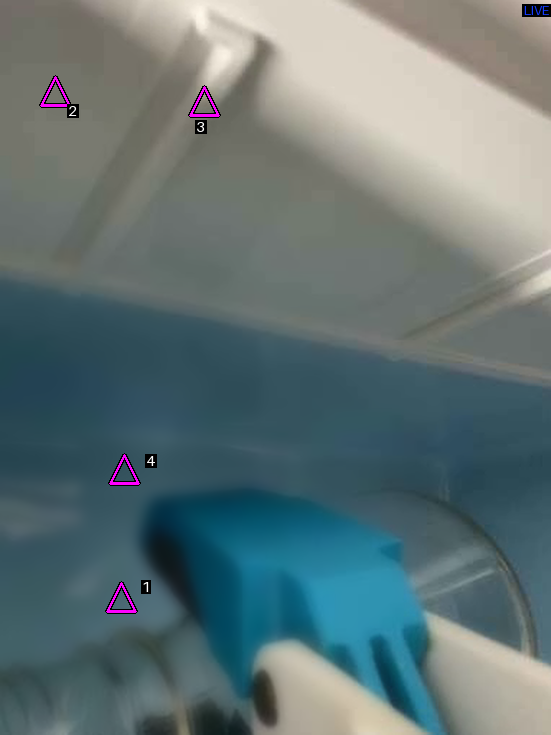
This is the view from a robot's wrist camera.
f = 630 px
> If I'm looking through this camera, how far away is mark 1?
Approximately 253 mm
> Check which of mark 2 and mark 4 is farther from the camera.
Mark 4
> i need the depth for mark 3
Approximately 91 mm
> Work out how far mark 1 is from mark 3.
Approximately 215 mm
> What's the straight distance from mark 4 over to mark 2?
Approximately 200 mm
